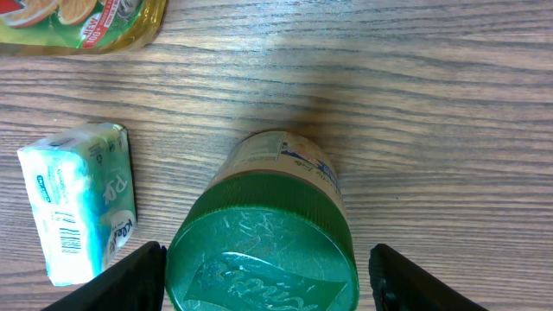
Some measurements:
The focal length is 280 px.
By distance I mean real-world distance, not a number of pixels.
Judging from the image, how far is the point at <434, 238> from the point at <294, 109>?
It's about 12.0 cm.
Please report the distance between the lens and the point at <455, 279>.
Approximately 18.3 cm.
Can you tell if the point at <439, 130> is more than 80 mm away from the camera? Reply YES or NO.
YES
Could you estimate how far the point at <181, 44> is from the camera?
That's 14.9 cm.
